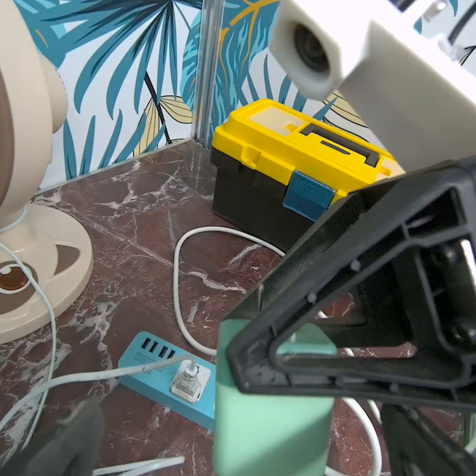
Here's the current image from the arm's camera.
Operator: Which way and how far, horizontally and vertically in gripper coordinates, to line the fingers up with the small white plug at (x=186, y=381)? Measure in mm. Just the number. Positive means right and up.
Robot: [-58, -178]
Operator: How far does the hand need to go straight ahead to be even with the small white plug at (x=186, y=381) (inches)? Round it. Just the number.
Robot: 6
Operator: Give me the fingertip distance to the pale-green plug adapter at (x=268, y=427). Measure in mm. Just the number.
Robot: 11
